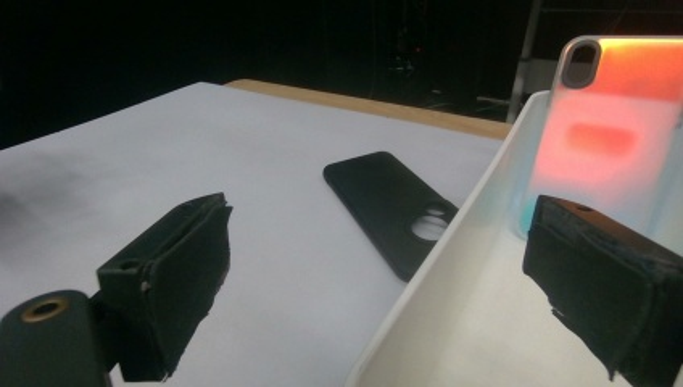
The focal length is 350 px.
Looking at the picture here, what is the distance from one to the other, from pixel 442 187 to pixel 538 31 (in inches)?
57.09

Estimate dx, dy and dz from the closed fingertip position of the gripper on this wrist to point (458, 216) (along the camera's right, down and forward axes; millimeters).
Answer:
(40, 3, 34)

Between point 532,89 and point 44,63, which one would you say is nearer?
point 44,63

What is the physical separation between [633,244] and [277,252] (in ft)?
0.752

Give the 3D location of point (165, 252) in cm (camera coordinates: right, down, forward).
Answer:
(-3.4, 1.2, 6.8)

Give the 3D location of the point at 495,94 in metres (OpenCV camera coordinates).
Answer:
(0.808, -0.516, 1.825)

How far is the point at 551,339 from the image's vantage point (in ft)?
0.640

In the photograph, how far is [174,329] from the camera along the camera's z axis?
0.070 meters

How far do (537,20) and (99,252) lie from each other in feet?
5.377

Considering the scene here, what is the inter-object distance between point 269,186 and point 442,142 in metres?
0.200

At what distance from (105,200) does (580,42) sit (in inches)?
16.66

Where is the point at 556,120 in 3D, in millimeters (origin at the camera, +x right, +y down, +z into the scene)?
(154, -52, 249)

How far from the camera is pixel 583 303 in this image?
0.249ft

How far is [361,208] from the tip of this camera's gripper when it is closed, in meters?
0.180

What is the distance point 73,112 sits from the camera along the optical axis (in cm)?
92.2

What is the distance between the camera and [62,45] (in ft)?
2.820

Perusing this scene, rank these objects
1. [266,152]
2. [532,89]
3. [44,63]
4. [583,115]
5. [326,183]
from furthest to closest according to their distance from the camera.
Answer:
[532,89] > [44,63] > [266,152] > [326,183] > [583,115]

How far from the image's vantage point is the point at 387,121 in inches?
17.96

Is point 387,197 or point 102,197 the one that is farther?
point 102,197

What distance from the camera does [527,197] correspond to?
0.264 meters

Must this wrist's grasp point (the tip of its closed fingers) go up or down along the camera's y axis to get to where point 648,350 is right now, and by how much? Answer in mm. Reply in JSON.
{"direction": "down", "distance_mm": 21}

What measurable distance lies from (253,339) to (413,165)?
0.231m

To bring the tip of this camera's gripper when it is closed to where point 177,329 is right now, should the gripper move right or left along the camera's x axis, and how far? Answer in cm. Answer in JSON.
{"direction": "left", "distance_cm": 4.2}

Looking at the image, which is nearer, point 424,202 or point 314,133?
point 424,202

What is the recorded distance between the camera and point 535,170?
26.1cm

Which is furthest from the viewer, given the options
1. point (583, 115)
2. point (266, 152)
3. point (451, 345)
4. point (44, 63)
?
point (44, 63)

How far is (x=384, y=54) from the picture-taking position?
5.150ft
